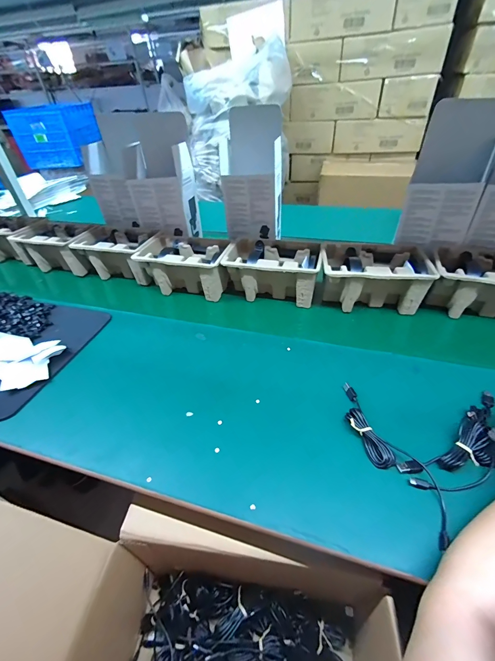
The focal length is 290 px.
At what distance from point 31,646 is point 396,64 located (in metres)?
2.292

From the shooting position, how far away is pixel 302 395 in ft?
1.673

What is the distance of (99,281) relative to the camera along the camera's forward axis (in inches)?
34.12

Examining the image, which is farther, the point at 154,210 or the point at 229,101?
the point at 229,101

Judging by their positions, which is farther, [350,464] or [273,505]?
[350,464]

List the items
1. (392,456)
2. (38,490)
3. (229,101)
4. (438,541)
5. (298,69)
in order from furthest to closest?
1. (298,69)
2. (229,101)
3. (38,490)
4. (392,456)
5. (438,541)

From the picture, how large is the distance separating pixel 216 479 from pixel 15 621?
249 mm

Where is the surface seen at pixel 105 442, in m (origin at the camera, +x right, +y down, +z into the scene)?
(-0.219, 0.173, 0.449)

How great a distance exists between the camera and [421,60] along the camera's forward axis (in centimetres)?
147.4

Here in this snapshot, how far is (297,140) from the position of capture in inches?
74.13

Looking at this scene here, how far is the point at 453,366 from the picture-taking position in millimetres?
531

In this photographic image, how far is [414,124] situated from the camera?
5.205ft

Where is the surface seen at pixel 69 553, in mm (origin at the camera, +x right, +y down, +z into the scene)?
(-222, 278, 362)

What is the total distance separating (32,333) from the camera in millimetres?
650

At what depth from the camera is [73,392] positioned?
53.2cm

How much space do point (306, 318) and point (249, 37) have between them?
5.644 ft

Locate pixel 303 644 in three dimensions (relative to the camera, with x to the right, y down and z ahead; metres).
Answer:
(0.085, 0.476, 0.440)

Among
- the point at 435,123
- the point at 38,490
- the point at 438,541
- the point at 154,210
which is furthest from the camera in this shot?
the point at 38,490

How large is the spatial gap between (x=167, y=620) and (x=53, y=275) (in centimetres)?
91.6

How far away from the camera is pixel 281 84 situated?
1417 millimetres

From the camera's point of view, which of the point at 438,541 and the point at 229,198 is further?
the point at 229,198

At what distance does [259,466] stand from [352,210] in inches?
46.76

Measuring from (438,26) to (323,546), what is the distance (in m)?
2.103
